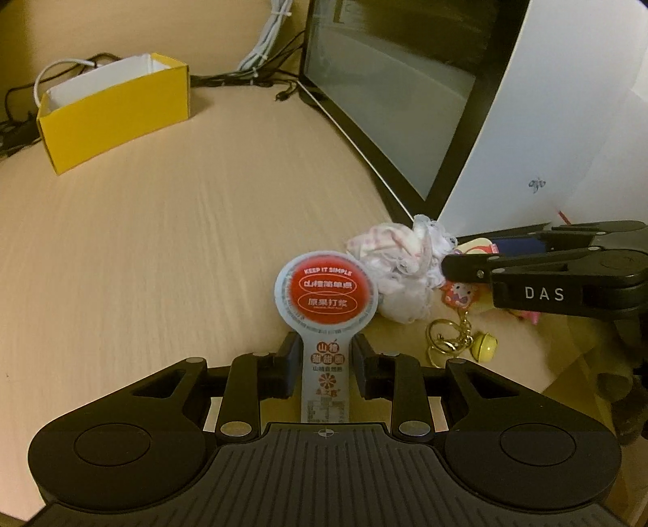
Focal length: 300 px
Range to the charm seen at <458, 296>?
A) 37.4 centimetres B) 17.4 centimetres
B
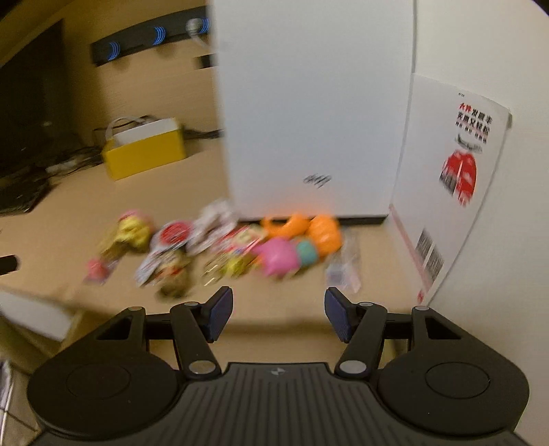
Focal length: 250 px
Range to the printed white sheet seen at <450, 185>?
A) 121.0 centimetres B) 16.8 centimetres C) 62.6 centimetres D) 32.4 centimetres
B
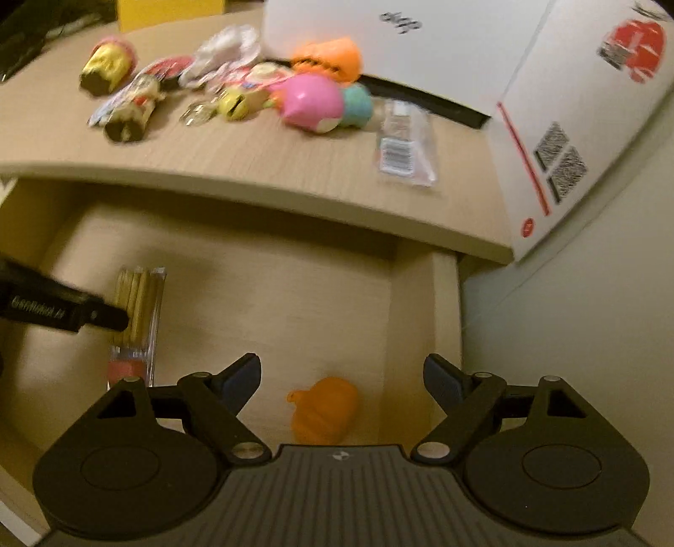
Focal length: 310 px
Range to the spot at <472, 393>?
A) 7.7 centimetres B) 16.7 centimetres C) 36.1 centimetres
A
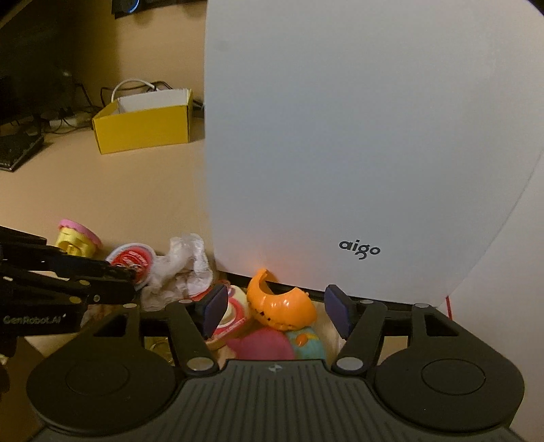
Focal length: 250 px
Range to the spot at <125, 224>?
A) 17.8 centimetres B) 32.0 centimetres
B
